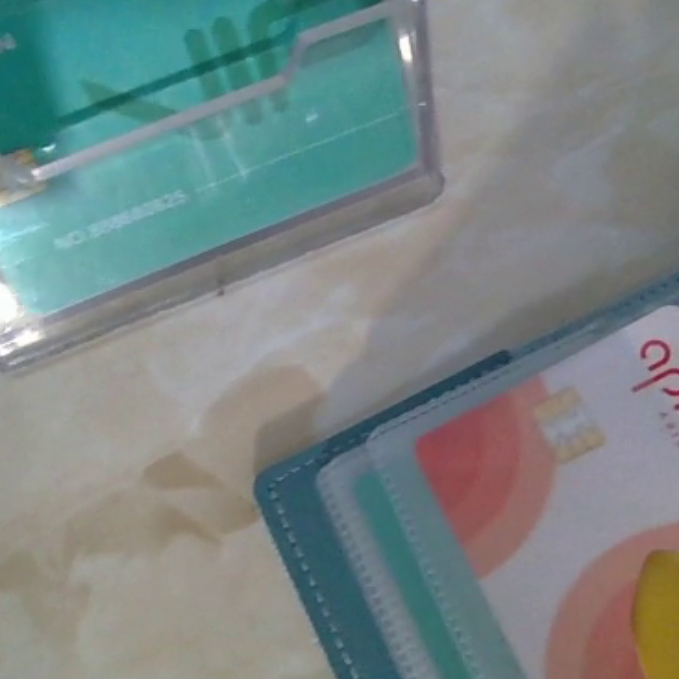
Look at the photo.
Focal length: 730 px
1. Where would you grab the teal card @ (185, 36), its left or right side, to pull it out toward the nearest side edge of the image? Format: JSON
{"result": "left"}
2. Which way would you flick the red-and-white credit card @ (591, 481), left or right from the camera's view, to shrink its gap to the teal card @ (185, 36)? Format: JSON
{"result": "left"}
3. Right or left: which direction should I push the red-and-white credit card @ (591, 481) to widen its gap from the photo's centre line? Format: JSON
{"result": "right"}
